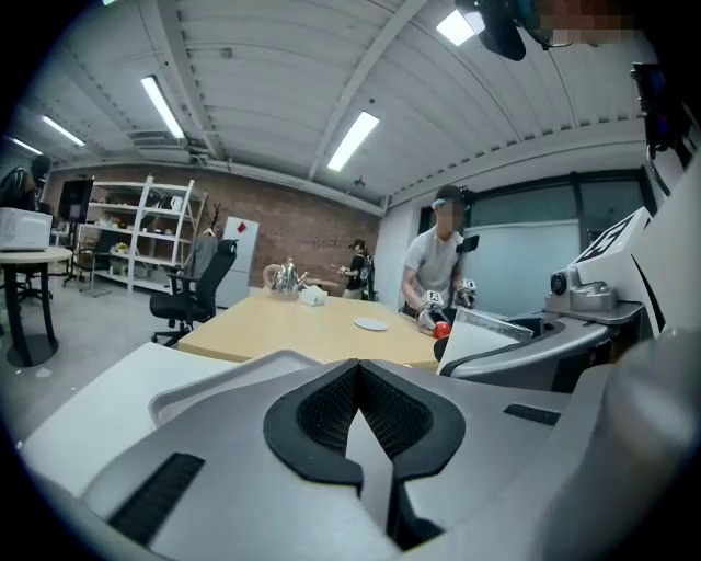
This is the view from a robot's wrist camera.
Estimate how far from the lens the spot at [306, 167] is. In cm, please.
From the viewpoint of this photo, the spot at [306, 167] is 276 centimeters away.

Estimate how far from the lens the spot at [482, 236] is. In cm, please.
From the viewpoint of this photo, the spot at [482, 236] is 202 centimeters away.

Estimate how far from the lens the spot at [428, 258] is. In cm, please.
From the viewpoint of this photo, the spot at [428, 258] is 107 centimeters away.

Estimate how far from the lens the spot at [503, 238] is. In cm, please.
From the viewpoint of this photo, the spot at [503, 238] is 175 centimeters away.

Estimate how far from the lens the spot at [423, 199] is. In cm, please.
From the viewpoint of this photo, the spot at [423, 199] is 276 centimeters away.

Estimate how far from the lens the spot at [386, 353] is. In cm, please.
From the viewpoint of this photo, the spot at [386, 353] is 46 centimeters away.

From where this photo was taken, how far away is the spot at [234, 207] (cm)?
The distance from the camera to the spot at [234, 207] is 262 centimeters.

